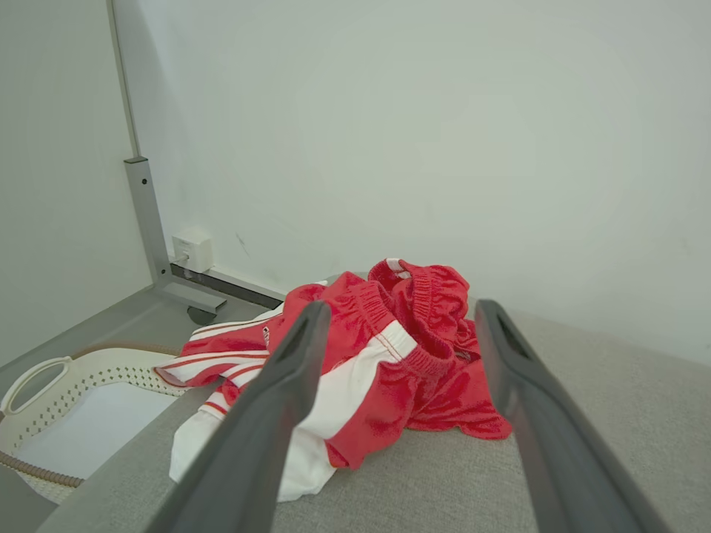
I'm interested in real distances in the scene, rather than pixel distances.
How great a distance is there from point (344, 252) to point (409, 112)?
32.2cm

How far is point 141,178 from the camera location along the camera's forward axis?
0.77 metres

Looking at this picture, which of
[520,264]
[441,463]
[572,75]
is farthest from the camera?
[520,264]

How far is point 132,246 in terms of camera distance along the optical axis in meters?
0.82

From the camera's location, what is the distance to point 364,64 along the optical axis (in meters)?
0.62

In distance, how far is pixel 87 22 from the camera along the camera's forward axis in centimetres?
59.9

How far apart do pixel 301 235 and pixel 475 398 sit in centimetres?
63.3

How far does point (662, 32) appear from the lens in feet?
1.41

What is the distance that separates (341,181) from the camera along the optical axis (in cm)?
73.3

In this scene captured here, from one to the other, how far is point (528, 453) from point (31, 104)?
0.77 m

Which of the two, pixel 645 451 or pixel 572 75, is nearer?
pixel 645 451

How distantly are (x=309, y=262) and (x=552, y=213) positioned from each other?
519 millimetres

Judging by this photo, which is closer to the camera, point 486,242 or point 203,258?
point 486,242

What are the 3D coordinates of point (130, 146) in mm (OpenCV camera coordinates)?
(-440, -236, 747)

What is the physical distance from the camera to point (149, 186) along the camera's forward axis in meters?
0.80

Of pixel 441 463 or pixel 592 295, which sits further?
pixel 592 295

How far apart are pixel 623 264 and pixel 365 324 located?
557 millimetres

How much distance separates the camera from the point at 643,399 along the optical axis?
300mm

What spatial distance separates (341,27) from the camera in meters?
0.61

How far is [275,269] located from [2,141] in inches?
20.45

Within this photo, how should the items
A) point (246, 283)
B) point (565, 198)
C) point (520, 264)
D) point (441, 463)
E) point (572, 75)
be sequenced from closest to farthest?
1. point (441, 463)
2. point (572, 75)
3. point (565, 198)
4. point (520, 264)
5. point (246, 283)

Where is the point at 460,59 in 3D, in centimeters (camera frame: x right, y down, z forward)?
(16.3, -32.4, 55.1)

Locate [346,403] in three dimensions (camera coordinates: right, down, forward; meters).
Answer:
(-0.005, 0.077, 0.208)
